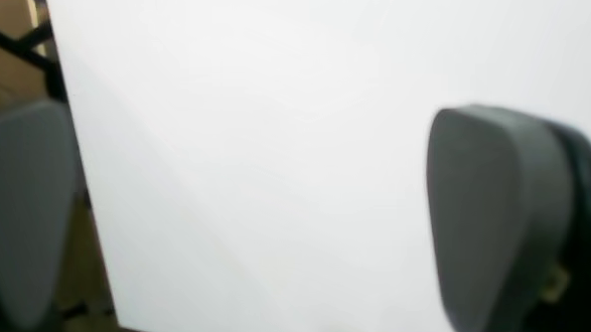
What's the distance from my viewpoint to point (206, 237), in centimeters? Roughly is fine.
The camera is 29 centimeters from point (206, 237).
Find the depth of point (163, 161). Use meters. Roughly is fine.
I'd estimate 0.31 meters.
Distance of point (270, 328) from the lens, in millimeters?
267 millimeters, roughly.
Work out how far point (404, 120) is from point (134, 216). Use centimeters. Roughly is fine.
It's about 21 centimeters.
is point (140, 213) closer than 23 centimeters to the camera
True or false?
False
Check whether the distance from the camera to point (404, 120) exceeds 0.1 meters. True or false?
True
